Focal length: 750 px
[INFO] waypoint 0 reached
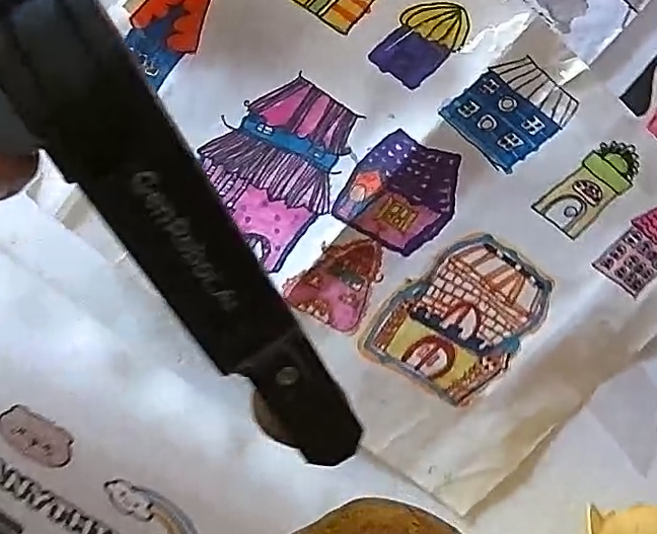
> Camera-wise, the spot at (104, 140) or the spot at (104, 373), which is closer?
the spot at (104, 140)
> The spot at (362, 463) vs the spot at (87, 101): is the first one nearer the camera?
nope
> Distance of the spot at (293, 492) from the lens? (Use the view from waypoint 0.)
~425 millimetres
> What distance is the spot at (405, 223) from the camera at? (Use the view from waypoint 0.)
~428 millimetres
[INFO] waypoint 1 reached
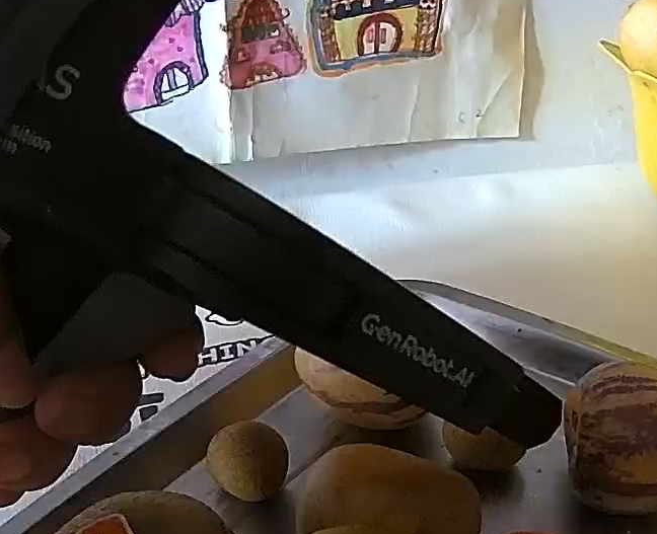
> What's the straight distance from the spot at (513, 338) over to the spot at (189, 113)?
~241 millimetres
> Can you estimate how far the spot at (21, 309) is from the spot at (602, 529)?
~184 millimetres
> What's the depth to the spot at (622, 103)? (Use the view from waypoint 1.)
~499 millimetres
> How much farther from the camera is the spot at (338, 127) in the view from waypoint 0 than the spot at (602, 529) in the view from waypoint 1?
194 millimetres
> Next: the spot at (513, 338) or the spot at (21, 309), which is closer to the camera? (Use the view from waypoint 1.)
the spot at (21, 309)
